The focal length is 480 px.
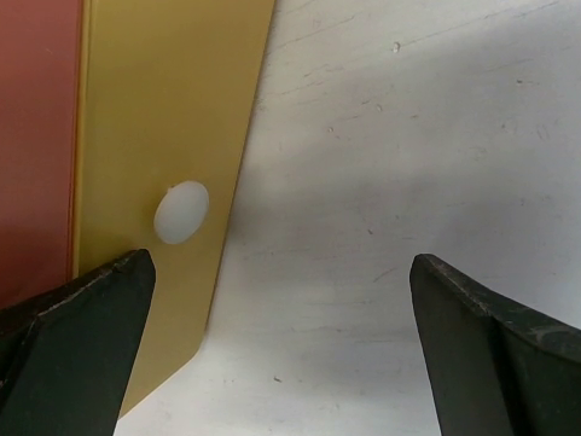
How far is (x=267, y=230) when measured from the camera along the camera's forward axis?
0.19 m

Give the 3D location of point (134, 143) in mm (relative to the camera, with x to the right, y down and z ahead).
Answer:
(-41, -20, 124)

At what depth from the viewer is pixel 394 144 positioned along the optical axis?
0.15 m

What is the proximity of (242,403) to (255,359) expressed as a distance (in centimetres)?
3.1

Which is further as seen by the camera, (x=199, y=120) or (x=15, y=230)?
(x=199, y=120)

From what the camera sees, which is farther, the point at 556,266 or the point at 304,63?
the point at 304,63

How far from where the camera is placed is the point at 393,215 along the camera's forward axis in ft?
0.52

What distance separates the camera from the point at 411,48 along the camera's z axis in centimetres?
13.9

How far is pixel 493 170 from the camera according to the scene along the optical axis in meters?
0.14

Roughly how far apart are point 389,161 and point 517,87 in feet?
0.14

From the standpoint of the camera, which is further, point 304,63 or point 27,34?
point 304,63

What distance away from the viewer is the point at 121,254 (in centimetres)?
13.9

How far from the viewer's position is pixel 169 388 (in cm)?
25.6

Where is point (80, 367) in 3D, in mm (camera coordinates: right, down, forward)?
(-46, 33, 105)

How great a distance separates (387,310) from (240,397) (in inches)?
3.83

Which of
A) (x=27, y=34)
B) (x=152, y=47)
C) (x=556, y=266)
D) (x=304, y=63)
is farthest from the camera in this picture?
(x=304, y=63)

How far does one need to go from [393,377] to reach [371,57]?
116 mm

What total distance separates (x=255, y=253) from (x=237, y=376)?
6.8 centimetres

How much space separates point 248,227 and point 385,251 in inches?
2.27

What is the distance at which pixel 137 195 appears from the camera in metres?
0.13

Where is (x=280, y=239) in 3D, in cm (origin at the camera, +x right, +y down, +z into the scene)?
(-0.4, 0.8, 18.5)

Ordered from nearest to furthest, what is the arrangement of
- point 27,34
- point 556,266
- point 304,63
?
1. point 27,34
2. point 556,266
3. point 304,63

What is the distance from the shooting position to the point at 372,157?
0.510ft
